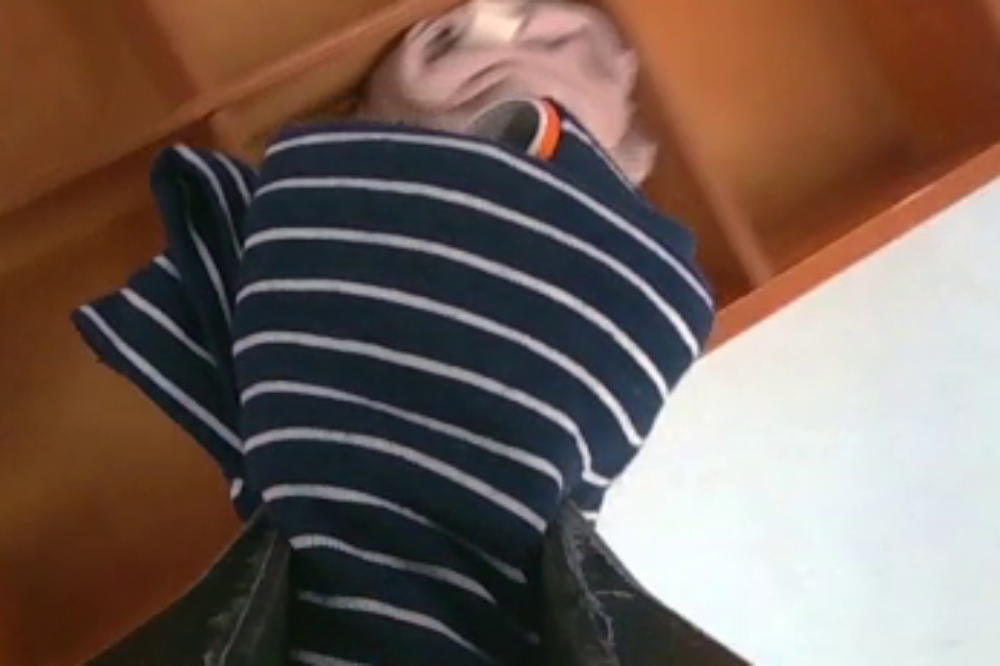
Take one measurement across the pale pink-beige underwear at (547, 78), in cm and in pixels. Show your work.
True span ≈ 5.8 cm
Edges: (398, 44), (634, 99)
Span in pixels = √((634 - 398)² + (99 - 44)²) = 242 px
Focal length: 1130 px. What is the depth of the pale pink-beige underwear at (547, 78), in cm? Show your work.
Depth = focal length × true span / span in pixels = 1130 × 5.8 / 242 = 27.1 cm
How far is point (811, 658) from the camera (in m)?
0.29
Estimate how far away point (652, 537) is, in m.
0.28
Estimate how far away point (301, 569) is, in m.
0.12
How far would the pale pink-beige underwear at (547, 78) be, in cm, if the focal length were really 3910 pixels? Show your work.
Depth = focal length × true span / span in pixels = 3910 × 5.8 / 242 = 93.7 cm
